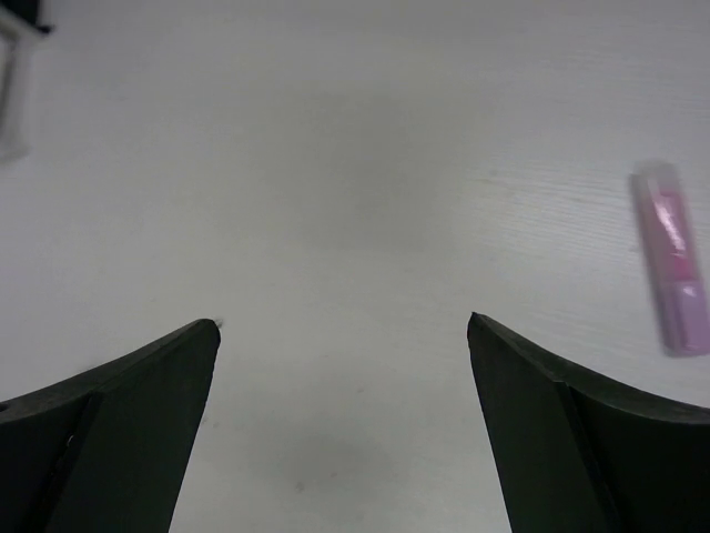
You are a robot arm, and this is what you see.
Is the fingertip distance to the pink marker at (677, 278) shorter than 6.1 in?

No

